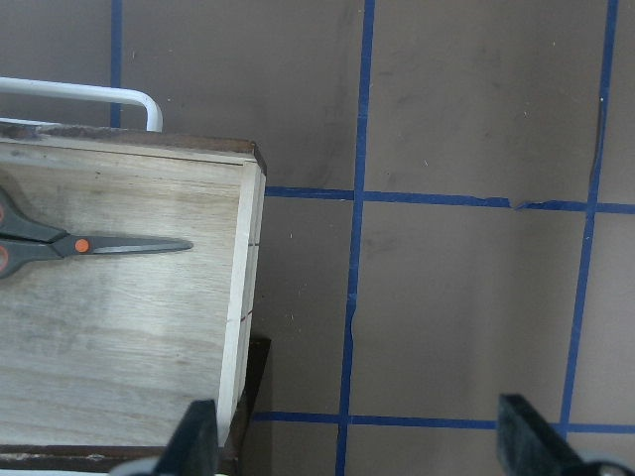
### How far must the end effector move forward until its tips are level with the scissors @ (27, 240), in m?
0.190 metres from the fingertips.

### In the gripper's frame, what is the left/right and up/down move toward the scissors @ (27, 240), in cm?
The gripper should go 23.5 centimetres to the left and 3.7 centimetres up.

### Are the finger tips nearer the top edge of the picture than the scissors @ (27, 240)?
No.

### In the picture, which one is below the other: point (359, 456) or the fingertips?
Point (359, 456) appears below the fingertips in the picture.

